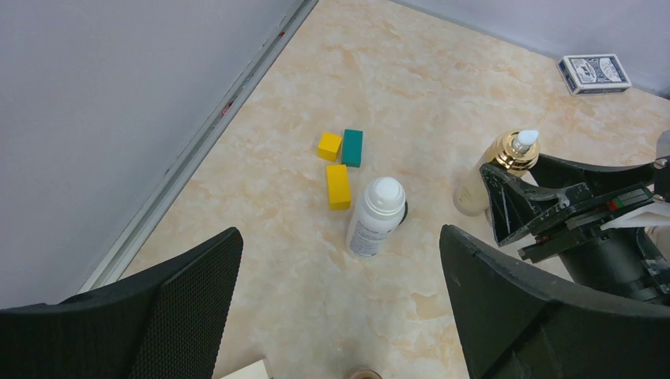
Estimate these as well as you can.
Moving straight along its axis, the tool tip reaches the level of the gold-capped bottle located at [513, 151] after 14.3 centimetres.
Only counting the approach direction, the white bottle located at [380, 203] is forward of the fingertip plane by 8.4 centimetres.
The forward distance from the fingertips along the gripper's axis to the teal block located at [352, 145] is 25.2 centimetres.
Compared with the fingertips, the white bottle located at [380, 203] sits off to the side by 3.1 centimetres right.
